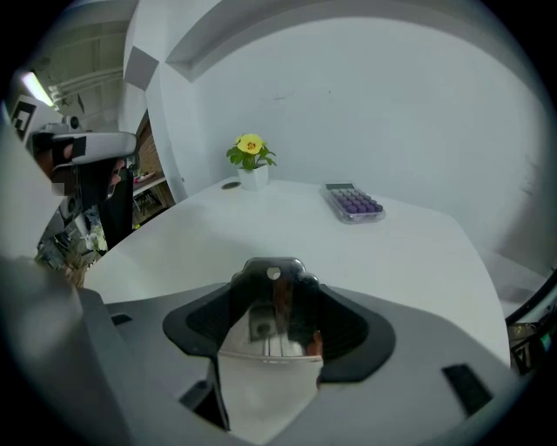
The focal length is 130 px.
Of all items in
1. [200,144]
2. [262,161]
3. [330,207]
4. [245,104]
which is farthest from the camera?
[200,144]

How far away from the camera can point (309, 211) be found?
0.27 metres

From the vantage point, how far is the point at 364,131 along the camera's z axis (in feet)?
1.01

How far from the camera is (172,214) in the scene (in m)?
0.30

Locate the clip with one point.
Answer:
(274, 300)

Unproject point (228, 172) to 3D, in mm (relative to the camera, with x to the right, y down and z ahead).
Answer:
(-299, -289, 715)

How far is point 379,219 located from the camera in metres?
0.21

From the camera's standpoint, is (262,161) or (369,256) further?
(262,161)

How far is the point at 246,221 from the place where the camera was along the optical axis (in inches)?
10.09

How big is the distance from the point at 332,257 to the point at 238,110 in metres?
0.67

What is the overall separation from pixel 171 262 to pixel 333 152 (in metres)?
0.52

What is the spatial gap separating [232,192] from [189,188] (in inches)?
22.04

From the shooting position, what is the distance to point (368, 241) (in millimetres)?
188

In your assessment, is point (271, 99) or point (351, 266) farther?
point (271, 99)

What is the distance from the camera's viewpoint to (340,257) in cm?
17.0

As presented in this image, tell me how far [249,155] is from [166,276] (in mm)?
295

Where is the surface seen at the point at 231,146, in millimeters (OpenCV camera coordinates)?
(-249, -383, 601)

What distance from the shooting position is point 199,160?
28.27 inches
